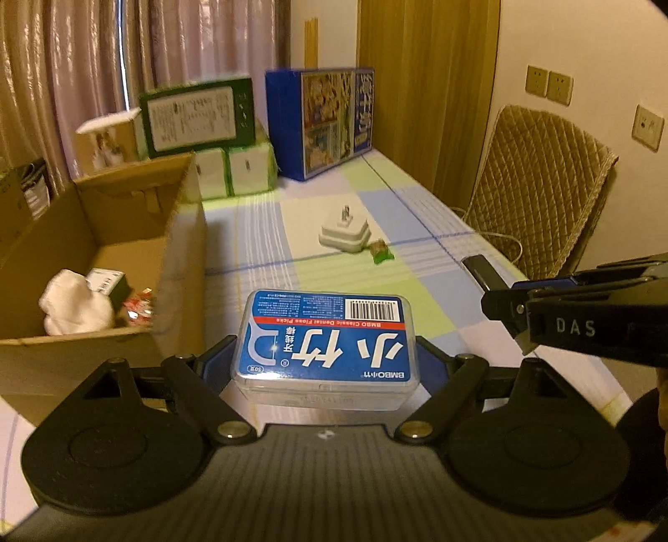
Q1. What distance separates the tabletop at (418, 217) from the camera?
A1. ~20.4in

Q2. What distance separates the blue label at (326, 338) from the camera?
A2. ~5.3in

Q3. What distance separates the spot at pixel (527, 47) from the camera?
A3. ~24.6in

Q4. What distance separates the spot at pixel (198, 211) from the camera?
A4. ~15.8in

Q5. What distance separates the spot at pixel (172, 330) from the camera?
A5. ~7.6in

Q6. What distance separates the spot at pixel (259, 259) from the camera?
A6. ~16.6in

